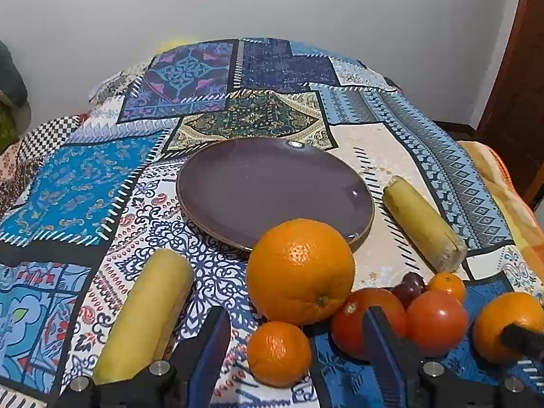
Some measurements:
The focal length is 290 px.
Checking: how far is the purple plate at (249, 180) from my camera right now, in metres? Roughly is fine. 0.30 m
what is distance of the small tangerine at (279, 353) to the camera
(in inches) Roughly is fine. 6 in
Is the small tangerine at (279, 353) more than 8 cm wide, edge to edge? nope
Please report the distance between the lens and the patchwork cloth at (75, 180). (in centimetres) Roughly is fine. 28 cm
